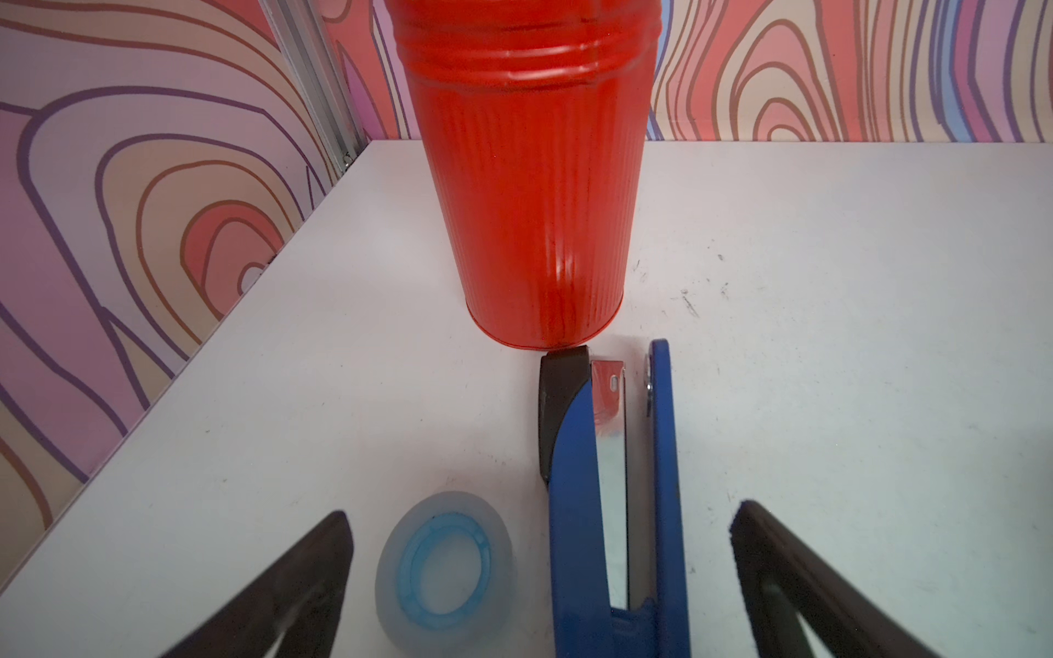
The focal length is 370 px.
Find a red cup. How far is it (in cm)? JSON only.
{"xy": [528, 76], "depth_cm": 11.6}
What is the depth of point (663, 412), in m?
0.150
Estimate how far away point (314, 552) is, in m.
0.082
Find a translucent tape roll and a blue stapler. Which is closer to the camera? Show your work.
Translucent tape roll: pixel (447, 567), depth: about 14.7 cm
Blue stapler: pixel (601, 629), depth: about 11.7 cm
Compare the depths: 11.7 < 14.7
Closer to the camera: blue stapler
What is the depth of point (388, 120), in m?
0.415
